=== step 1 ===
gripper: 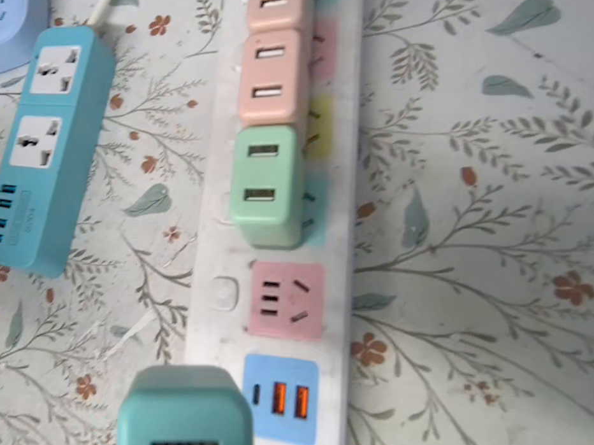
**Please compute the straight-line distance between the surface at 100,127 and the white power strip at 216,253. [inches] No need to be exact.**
Around 5 inches

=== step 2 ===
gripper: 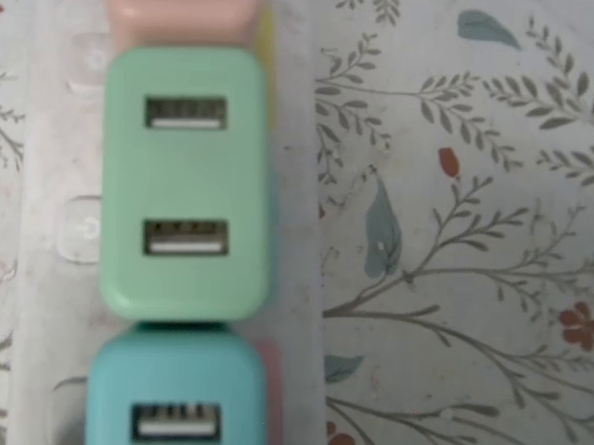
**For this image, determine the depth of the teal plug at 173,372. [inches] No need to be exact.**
Around 2 inches

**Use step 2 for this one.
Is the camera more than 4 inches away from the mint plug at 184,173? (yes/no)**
No

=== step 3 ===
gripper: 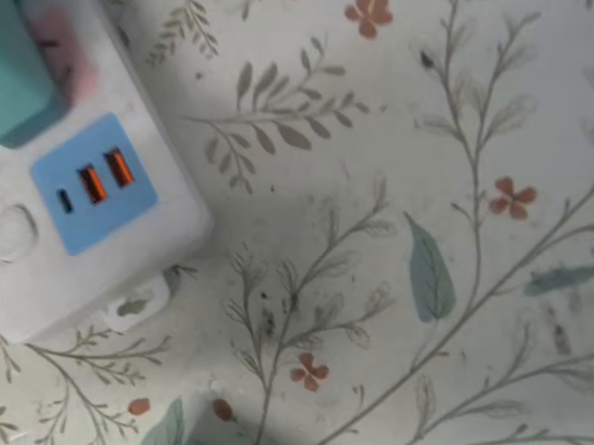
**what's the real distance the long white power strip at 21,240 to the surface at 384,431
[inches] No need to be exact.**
Around 5 inches

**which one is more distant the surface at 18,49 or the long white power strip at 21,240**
The long white power strip at 21,240

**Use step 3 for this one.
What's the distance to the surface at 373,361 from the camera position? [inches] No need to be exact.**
Around 6 inches

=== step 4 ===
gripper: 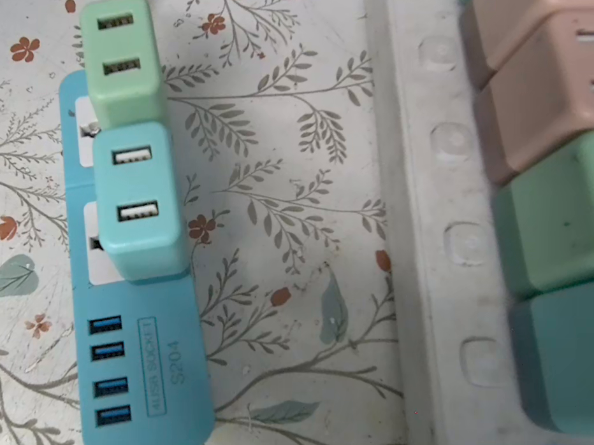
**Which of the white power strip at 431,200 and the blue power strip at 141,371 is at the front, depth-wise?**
The blue power strip

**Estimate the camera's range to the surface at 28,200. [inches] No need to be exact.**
Around 7 inches

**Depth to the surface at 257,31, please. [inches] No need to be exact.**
Around 10 inches

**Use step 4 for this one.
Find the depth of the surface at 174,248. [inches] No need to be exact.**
Around 5 inches

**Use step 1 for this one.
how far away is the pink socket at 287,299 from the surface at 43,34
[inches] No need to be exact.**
Around 10 inches

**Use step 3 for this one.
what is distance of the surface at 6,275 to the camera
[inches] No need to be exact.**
Around 5 inches

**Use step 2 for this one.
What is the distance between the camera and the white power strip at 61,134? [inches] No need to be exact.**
Around 4 inches

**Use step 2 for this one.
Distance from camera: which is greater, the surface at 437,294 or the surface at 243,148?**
The surface at 437,294

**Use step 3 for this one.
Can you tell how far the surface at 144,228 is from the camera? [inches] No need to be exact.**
Around 5 inches

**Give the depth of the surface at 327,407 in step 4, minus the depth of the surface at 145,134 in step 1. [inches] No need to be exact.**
-3 inches

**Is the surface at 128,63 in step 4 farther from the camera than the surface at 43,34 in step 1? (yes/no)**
No

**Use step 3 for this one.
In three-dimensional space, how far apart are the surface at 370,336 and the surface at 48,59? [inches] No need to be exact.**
Around 6 inches

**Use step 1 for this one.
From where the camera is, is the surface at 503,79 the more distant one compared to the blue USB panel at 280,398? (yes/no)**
Yes

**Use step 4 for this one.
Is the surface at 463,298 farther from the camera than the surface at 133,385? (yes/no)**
Yes

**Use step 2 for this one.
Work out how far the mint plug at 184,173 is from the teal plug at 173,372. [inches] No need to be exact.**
Around 1 inch

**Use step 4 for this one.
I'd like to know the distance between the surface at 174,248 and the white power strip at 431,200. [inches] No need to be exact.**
Around 4 inches

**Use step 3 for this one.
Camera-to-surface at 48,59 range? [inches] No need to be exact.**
Around 5 inches

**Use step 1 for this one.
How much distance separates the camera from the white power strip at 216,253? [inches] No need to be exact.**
Around 9 inches

